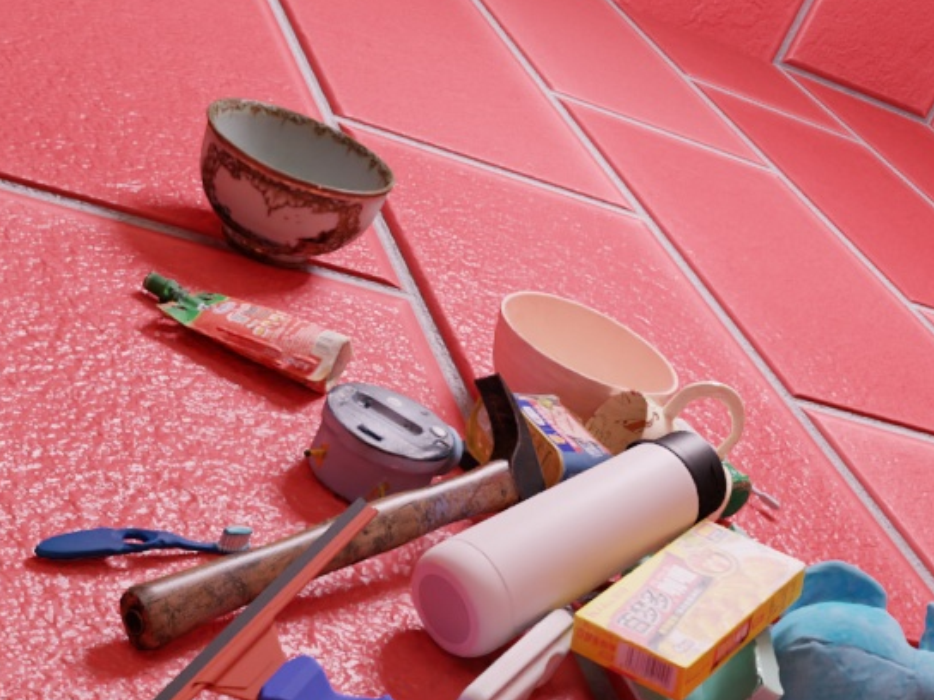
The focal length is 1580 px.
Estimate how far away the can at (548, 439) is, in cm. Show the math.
Edge pixels: (473, 405), (610, 457)
True size across the view ~ 10.1 cm
Size in the image = sqrt((610 - 473)**2 + (457 - 405)**2) = 147 px
Distance = focal length * true size / size in the image = 1580 * 10.1 / 147 = 108.6 cm
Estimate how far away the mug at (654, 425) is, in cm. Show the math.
Edge pixels: (604, 401), (751, 494)
True size across the view ~ 12.6 cm
Size in the image = sqrt((751 - 604)**2 + (494 - 401)**2) = 174 px
Distance = focal length * true size / size in the image = 1580 * 12.6 / 174 = 114.4 cm
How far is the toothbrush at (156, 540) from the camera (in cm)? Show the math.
Edge pixels: (36, 545), (250, 537)
True size across the view ~ 11.7 cm
Size in the image = sqrt((250 - 36)**2 + (545 - 537)**2) = 214 px
Distance = focal length * true size / size in the image = 1580 * 11.7 / 214 = 86.4 cm
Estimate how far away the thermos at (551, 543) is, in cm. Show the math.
Edge pixels: (419, 619), (723, 464)
True size across the view ~ 21.1 cm
Size in the image = sqrt((723 - 419)**2 + (619 - 464)**2) = 341 px
Distance = focal length * true size / size in the image = 1580 * 21.1 / 341 = 97.8 cm
